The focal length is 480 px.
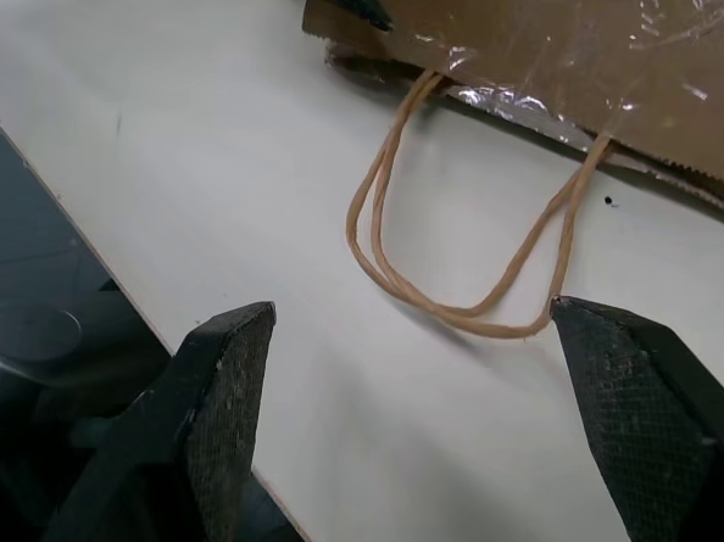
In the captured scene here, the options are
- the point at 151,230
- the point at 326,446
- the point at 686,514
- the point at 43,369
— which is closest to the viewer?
the point at 686,514

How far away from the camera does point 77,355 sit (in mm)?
345

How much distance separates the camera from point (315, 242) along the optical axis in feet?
0.566

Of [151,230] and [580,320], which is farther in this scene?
[151,230]

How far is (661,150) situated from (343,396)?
131mm

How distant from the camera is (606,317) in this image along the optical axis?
3.27 inches

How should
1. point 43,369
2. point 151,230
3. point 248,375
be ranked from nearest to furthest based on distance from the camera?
point 248,375
point 151,230
point 43,369

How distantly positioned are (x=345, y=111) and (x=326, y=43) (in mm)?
41

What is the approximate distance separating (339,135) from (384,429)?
0.113m

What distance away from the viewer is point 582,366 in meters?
0.091

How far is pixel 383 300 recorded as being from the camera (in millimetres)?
159

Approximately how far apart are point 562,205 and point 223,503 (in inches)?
5.61

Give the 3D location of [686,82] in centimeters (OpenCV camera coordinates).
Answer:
(10.4, -6.0, 15.2)

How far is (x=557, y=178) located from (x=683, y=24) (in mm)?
59

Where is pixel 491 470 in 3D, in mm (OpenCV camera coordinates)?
(35, 54, 129)

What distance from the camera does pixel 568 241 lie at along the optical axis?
0.510 feet

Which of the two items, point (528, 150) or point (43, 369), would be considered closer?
point (528, 150)

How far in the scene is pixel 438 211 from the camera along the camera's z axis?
0.170 meters

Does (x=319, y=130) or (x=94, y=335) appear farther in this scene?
(x=94, y=335)

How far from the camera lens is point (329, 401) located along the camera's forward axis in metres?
0.146

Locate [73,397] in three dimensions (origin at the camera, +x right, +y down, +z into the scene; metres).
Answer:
(-0.207, 0.091, 0.343)

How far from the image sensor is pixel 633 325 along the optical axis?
0.078 m

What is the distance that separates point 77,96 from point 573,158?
22.3 cm
